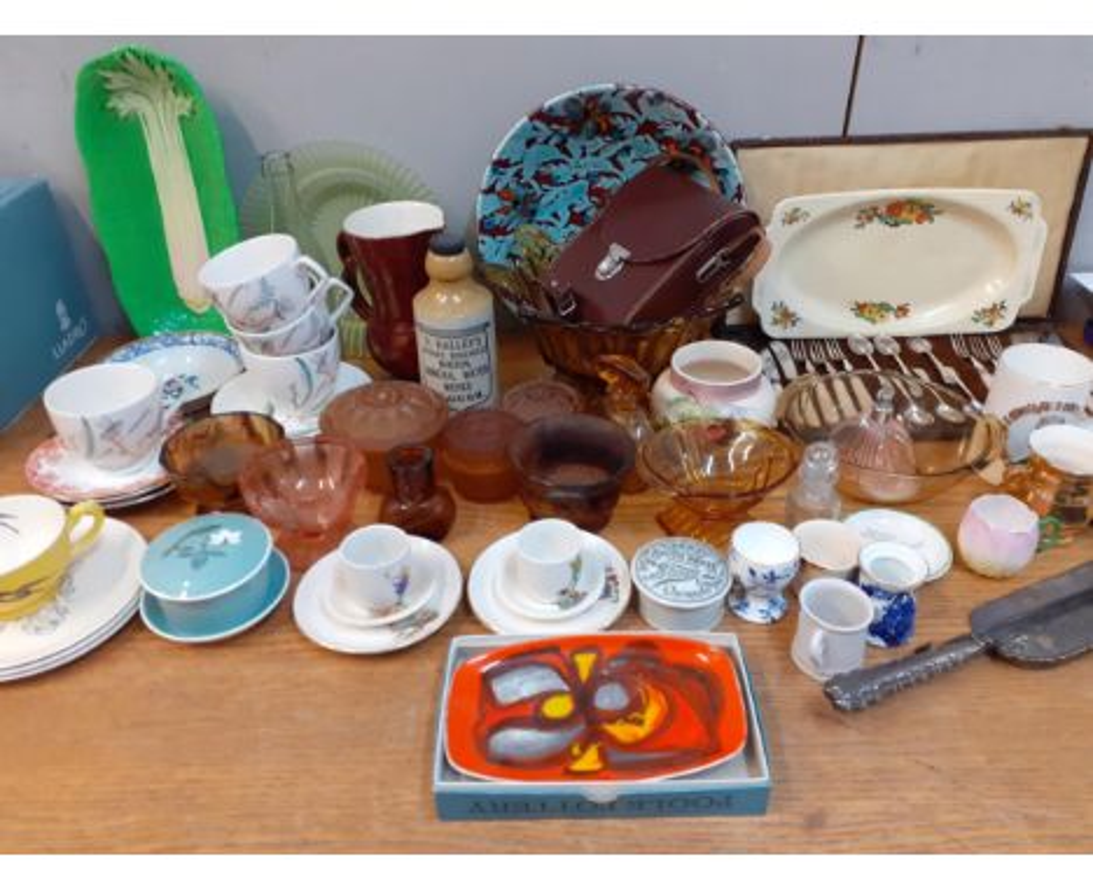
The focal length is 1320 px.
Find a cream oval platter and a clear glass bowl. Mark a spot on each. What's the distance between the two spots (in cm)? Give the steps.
Cream oval platter: pixel (900, 262), depth ≈ 135.0 cm
Clear glass bowl: pixel (921, 421), depth ≈ 124.0 cm
Gap in the image plane ≈ 16.5 cm
Depth gap = 135.0 - 124.0 = 11.0 cm
Total distance = sqrt(gap in the image plane^2 + depth gap^2) = sqrt(16.5^2 + 11.0^2) = 19.8 cm
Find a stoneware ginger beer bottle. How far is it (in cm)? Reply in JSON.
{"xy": [456, 328], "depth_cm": 118.6}
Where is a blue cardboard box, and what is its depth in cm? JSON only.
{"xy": [608, 799], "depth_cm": 91.6}
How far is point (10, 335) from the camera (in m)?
1.27
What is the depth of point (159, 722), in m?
0.98
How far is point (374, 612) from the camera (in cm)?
103.6
